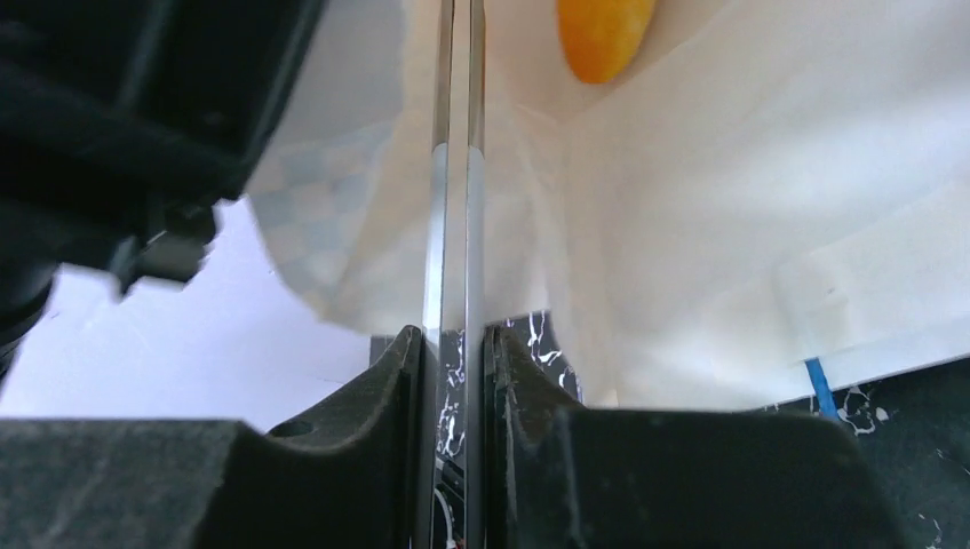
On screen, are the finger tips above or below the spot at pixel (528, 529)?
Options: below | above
above
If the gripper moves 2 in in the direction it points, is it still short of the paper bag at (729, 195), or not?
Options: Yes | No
Yes
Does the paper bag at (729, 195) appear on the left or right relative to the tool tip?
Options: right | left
right
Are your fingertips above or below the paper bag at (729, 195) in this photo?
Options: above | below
below
